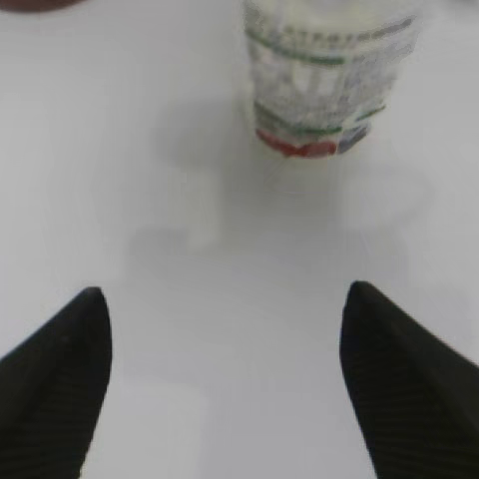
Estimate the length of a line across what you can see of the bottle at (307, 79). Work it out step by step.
Actual span: about 3.9 cm
Endpoints: (249, 79), (395, 79)
Span in the image = 395 - 249 = 146 px
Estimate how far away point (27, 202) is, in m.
0.191
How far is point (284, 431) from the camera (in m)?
0.169
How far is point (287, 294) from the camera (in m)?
0.178
